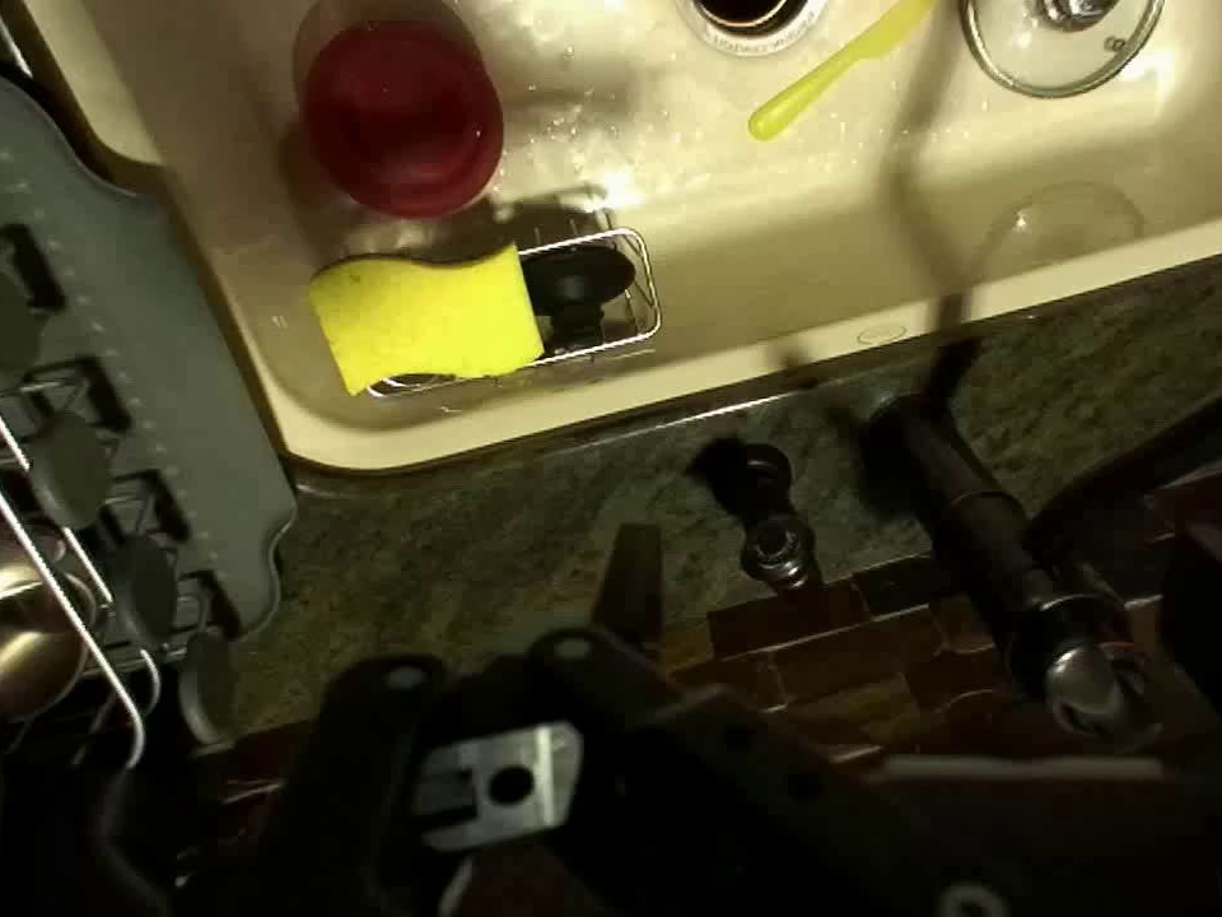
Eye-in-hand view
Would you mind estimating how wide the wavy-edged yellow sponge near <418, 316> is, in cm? 6 cm
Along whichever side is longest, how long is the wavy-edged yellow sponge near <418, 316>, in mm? 115 mm
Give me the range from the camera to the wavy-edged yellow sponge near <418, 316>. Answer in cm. 53 cm
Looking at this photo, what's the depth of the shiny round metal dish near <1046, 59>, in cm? 68 cm
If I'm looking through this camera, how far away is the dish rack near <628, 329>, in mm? 594 mm
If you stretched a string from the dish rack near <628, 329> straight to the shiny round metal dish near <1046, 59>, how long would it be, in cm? 37 cm
